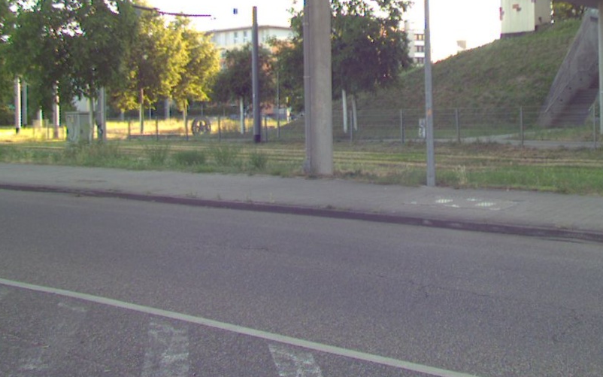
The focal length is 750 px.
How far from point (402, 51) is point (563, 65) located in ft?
38.5

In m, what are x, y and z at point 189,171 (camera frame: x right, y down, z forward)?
(-2.78, -0.45, 18.92)

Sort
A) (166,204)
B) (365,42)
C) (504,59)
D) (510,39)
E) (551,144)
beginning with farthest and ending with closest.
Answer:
1. (510,39)
2. (504,59)
3. (365,42)
4. (551,144)
5. (166,204)

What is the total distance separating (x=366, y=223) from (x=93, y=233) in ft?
12.6

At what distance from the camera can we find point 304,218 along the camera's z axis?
1155 centimetres

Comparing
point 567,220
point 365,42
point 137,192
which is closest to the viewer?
point 567,220

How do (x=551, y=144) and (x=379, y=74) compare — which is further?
(x=379, y=74)

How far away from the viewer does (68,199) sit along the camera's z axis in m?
14.9

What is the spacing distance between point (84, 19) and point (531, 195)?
16.4m

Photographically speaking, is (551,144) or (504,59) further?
(504,59)

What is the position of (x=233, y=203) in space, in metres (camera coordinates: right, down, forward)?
(-1.16, 0.23, 13.02)

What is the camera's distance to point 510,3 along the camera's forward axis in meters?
45.5

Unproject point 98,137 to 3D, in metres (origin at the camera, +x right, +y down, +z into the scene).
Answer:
(-7.69, -1.92, 28.75)

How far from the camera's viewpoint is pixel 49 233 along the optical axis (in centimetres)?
1005

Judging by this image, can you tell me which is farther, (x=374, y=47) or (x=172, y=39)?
(x=172, y=39)

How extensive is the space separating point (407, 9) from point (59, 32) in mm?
16610

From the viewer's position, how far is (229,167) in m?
21.1

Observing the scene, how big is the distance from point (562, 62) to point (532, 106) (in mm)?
4008

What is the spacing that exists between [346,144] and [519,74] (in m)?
14.9

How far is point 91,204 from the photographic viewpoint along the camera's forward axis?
13892mm

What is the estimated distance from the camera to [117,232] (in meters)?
10.2

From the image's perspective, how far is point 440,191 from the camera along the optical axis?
13.6 m

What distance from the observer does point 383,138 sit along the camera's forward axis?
33836mm
